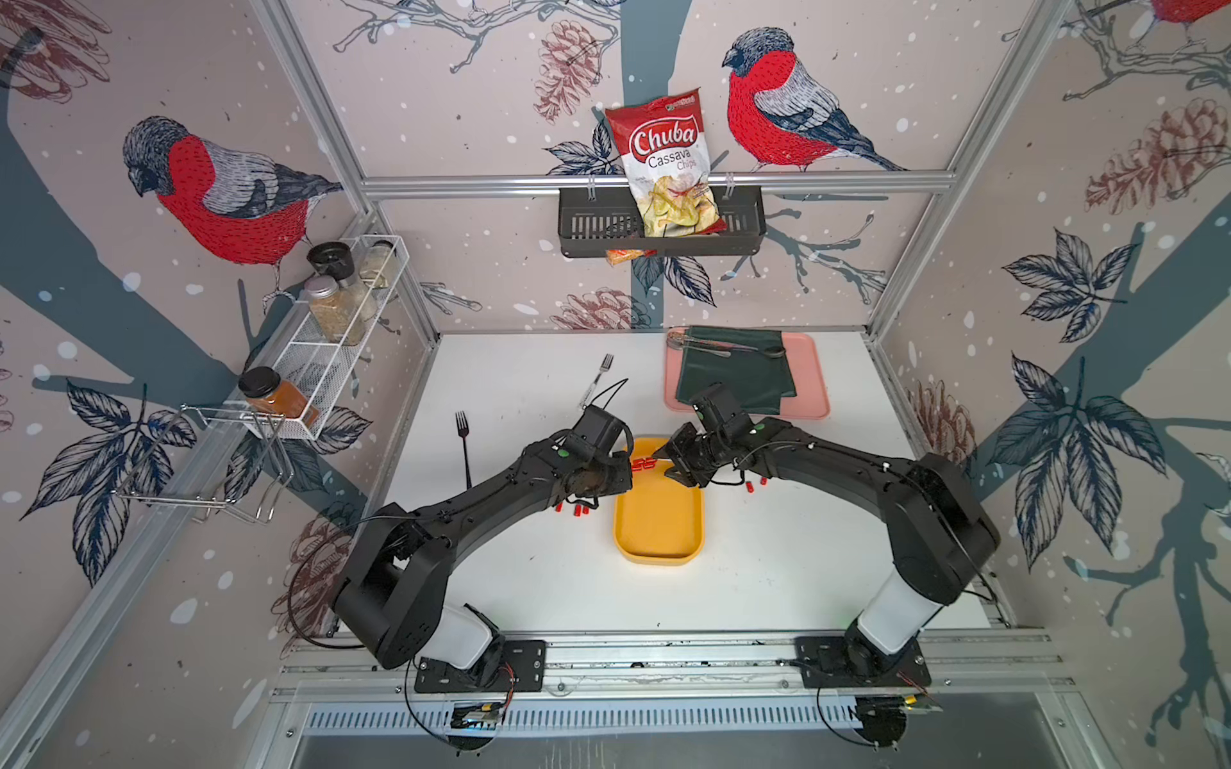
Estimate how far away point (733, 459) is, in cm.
68.3
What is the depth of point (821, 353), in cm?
118.4
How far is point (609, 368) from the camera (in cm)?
115.6
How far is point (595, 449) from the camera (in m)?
0.668
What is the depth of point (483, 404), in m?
1.111
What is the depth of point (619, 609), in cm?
82.5
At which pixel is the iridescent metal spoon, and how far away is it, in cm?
(679, 341), 120.5 cm
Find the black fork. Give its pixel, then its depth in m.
(461, 418), 1.051 m
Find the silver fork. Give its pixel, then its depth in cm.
(606, 364), 115.8 cm
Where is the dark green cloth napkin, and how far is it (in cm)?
(715, 363), 116.8 cm
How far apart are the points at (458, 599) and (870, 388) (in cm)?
99.4
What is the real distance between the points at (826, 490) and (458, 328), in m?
1.028
